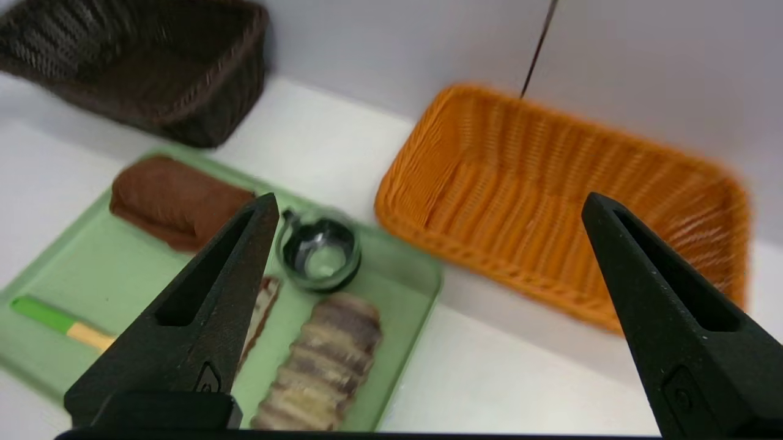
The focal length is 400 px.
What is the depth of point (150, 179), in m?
0.383
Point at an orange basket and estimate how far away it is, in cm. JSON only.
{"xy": [498, 168], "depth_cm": 45.3}
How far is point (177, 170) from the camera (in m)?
0.394
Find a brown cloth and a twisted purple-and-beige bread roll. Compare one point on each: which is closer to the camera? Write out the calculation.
Brown cloth: at (169, 199), depth ≈ 37.2 cm
Twisted purple-and-beige bread roll: at (322, 374), depth ≈ 30.6 cm
Depths: 30.6 < 37.2
Closer: twisted purple-and-beige bread roll
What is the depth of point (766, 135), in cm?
33.6
